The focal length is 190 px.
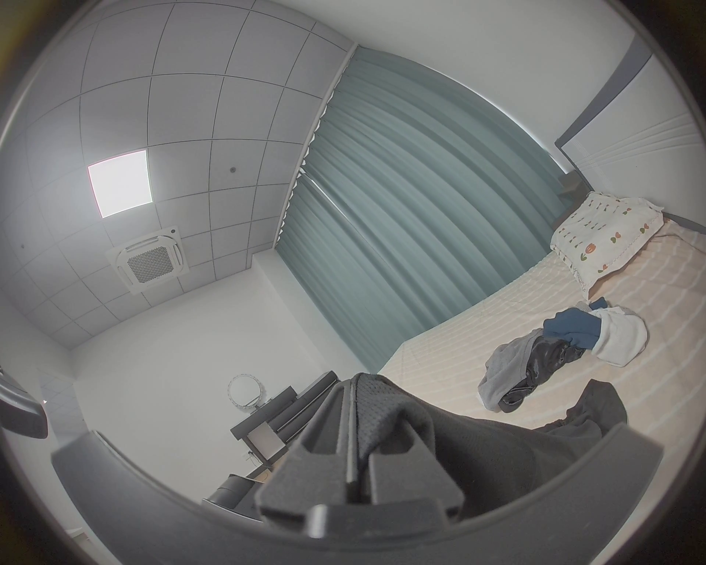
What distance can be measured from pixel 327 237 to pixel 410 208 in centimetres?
116.9

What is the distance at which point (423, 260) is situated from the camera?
1722 millimetres

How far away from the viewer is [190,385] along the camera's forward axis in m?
1.942

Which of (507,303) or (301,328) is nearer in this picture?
(507,303)

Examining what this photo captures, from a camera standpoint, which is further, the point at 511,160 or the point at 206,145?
the point at 206,145

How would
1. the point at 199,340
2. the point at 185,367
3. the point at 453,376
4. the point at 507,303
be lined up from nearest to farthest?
the point at 453,376 → the point at 507,303 → the point at 185,367 → the point at 199,340

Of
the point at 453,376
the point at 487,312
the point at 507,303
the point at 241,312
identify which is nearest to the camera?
the point at 453,376

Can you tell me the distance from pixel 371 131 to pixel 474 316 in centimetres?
183.4

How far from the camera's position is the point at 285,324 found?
10.167 ft

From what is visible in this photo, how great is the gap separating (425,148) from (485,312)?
53.09 inches

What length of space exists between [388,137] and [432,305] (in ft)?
5.459

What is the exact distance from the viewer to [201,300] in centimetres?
264.7

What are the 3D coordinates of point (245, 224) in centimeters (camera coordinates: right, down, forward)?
(-155.6, -84.7, 246.9)

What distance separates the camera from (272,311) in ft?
10.244

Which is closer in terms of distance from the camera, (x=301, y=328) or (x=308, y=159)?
(x=308, y=159)

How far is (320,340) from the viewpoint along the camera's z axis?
115.06 inches

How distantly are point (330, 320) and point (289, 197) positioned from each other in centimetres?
202.7

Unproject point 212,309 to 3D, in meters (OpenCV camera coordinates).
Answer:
(-2.289, 0.443, 2.662)

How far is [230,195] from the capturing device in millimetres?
1928

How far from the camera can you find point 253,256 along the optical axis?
317.2 cm

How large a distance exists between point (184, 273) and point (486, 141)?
3.751 metres

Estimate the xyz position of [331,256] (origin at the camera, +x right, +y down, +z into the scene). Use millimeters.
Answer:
(-285, -349, 2518)

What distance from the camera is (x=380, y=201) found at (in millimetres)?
1779
